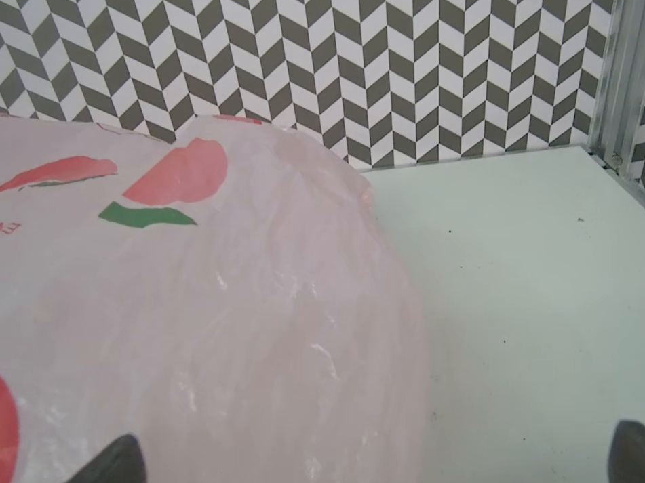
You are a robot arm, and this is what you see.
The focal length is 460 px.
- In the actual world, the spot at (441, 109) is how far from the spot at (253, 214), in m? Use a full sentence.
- Measured in 3D, the distance from the spot at (441, 109) to the spot at (253, 214) is 0.303 m.
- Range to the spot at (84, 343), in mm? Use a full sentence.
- From where the picture was taken, the spot at (84, 343) is about 142 mm away.
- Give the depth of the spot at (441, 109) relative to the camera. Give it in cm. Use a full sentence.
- Measured from the camera, the spot at (441, 109) is 44.0 cm away.
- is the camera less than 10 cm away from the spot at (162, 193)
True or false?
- false
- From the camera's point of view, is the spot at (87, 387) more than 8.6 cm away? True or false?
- true
